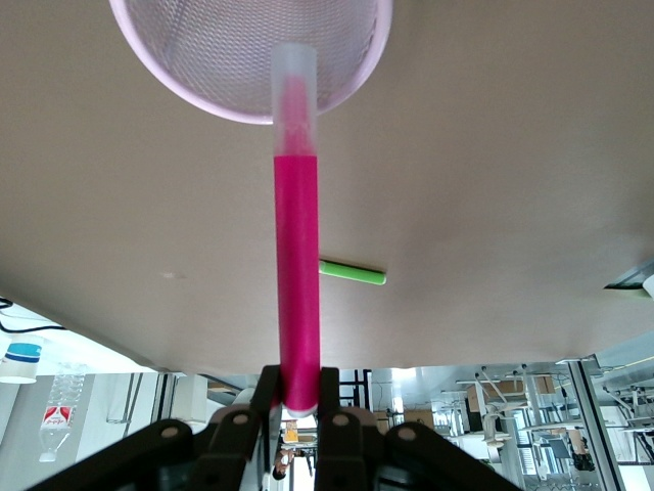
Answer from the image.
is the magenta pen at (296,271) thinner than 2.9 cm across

Yes

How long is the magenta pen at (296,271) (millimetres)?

130

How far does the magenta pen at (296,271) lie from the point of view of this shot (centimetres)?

14.0

